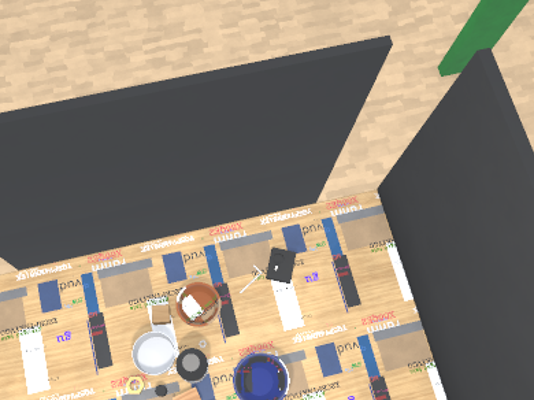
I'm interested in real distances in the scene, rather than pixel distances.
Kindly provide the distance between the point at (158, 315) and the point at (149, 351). 3in.
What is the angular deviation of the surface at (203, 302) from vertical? 89°.
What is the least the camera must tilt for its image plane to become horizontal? 21°.
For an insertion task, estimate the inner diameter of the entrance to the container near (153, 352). 3in.
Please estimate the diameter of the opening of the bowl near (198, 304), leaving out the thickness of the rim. 3in.
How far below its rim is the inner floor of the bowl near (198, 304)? 1in.
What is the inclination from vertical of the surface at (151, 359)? 90°.
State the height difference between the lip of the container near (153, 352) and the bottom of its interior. 2in.
